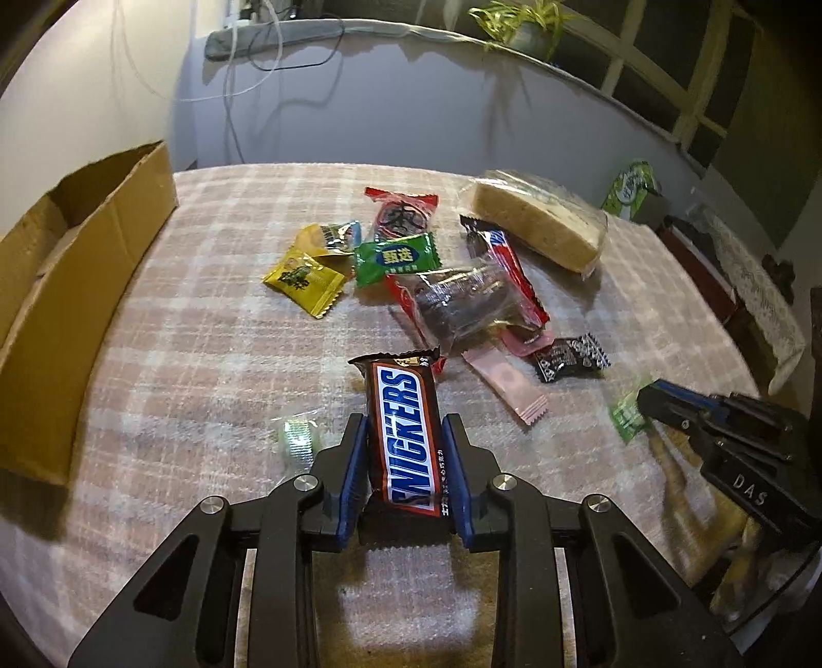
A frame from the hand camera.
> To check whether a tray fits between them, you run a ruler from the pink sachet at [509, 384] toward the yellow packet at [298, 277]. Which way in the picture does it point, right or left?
Left
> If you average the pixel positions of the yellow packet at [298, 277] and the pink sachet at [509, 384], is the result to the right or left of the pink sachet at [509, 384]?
Left
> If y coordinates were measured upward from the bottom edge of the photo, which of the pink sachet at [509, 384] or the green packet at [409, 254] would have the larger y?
The green packet
